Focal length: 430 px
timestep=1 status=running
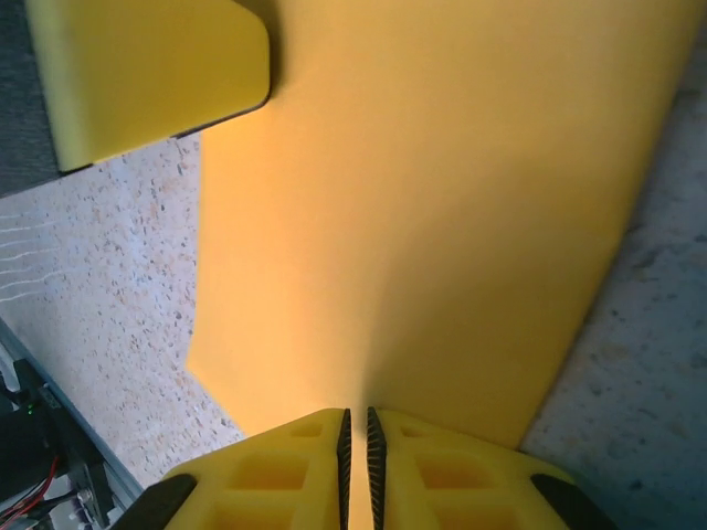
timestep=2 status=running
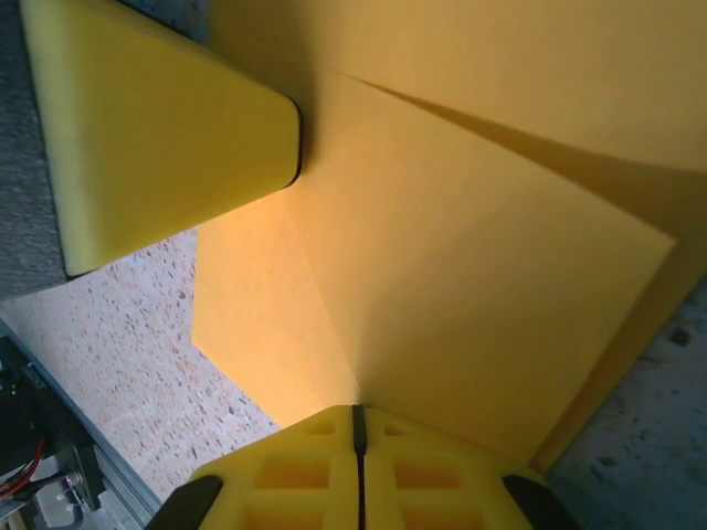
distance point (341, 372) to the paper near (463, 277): 3.9 centimeters.
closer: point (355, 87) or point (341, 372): Point (355, 87).
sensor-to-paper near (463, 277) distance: 6.8 centimeters.
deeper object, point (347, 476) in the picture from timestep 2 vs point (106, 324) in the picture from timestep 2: Point (106, 324) in the picture from timestep 2.
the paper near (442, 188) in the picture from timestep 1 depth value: 6.8 centimeters.
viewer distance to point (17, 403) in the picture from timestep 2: 33.0 centimeters.
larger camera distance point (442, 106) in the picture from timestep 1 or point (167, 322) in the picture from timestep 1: Point (167, 322) in the picture from timestep 1.
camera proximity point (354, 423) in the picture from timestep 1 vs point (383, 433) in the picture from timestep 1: Point (383, 433) in the picture from timestep 1.
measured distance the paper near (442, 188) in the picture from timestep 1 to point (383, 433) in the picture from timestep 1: 4.4 centimeters.
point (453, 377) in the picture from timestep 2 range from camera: 7.5 centimeters.
